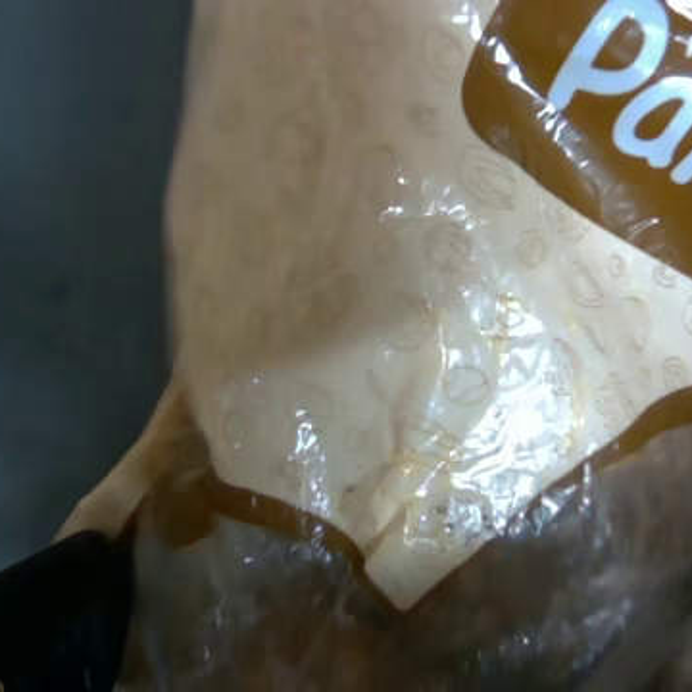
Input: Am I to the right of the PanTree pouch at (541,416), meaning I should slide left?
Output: no
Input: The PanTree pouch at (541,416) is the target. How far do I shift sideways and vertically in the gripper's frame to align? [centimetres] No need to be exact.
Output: right by 2 and up by 2
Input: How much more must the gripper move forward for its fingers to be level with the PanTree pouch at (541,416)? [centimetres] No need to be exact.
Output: 1
